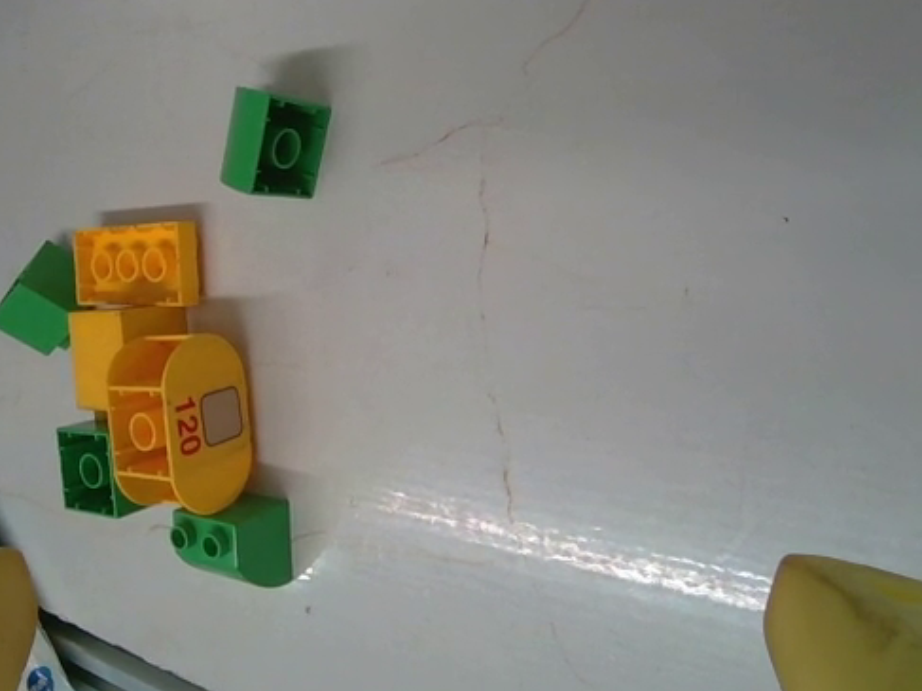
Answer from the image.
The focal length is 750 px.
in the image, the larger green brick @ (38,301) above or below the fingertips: above
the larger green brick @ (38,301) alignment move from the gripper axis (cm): left 15, down 6
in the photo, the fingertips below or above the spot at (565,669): above
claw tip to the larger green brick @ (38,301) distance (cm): 26
